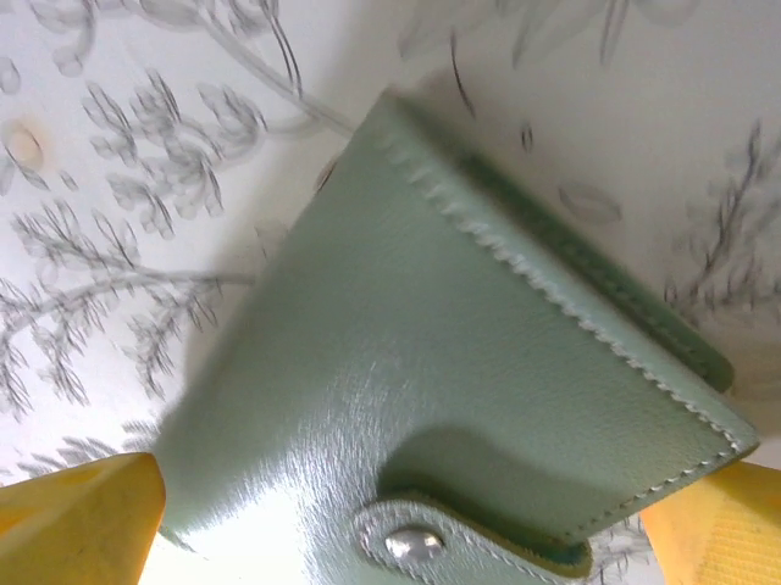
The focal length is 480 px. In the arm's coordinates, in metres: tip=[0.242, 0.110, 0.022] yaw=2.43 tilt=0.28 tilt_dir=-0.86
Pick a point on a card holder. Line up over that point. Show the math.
Card holder: at (415, 367)
Going straight down, the gripper lands at: (400, 473)
Error right in the image ~ 0.006 m
Error up in the image ~ 0.031 m
Image right, in the arm's axes = (cos(yaw), sin(yaw)) = (cos(2.43), sin(2.43)) = (-0.757, 0.653)
Image up, in the arm's axes = (-sin(yaw), cos(yaw)) = (-0.653, -0.757)
Move = error right * image right + error up * image up = 0.006 * (-0.757, 0.653) + 0.031 * (-0.653, -0.757) = (-0.025, -0.020) m
New position = tip + move = (0.242, 0.110) + (-0.025, -0.020) = (0.217, 0.090) m
Distance to move = sqrt((-0.025)**2 + (-0.020)**2) = 0.032 m
Lined up before moving (within 0.02 m)? 0.032 >= 0.02, so no
